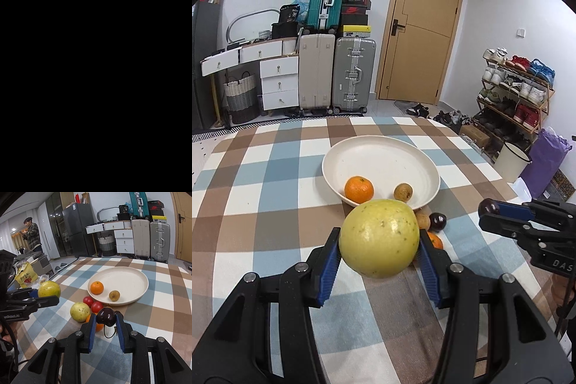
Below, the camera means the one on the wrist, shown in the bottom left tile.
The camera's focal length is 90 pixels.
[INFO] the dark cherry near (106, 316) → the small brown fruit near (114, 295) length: 15 cm.
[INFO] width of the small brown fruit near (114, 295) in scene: 3 cm.
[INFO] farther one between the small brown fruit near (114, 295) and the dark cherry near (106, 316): The small brown fruit.
